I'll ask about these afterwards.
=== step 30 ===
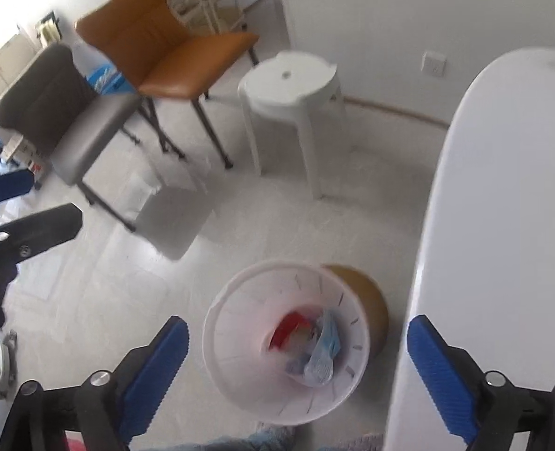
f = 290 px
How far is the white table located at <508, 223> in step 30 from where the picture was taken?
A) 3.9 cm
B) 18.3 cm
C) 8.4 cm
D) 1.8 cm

B

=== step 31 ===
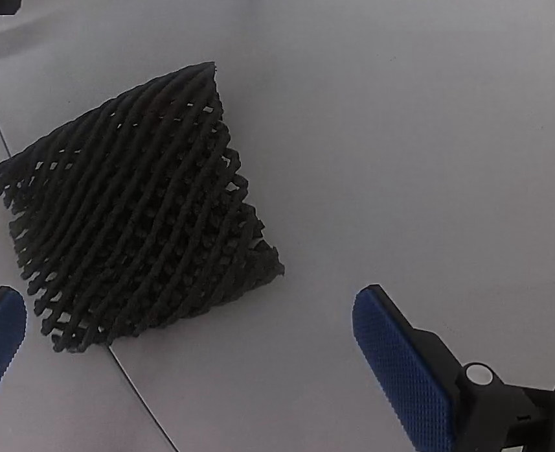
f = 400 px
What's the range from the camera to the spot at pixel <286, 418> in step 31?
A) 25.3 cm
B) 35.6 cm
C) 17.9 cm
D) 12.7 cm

C

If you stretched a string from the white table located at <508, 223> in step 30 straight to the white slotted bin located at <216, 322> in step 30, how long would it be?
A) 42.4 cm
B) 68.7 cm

A

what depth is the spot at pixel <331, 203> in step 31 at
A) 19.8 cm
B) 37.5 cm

A

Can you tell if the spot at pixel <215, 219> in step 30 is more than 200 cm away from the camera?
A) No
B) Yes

A

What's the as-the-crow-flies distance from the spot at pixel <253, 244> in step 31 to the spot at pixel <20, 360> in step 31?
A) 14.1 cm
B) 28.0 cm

A

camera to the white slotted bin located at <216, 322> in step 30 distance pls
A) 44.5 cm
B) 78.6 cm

A

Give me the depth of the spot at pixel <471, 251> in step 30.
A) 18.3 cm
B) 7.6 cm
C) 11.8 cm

A

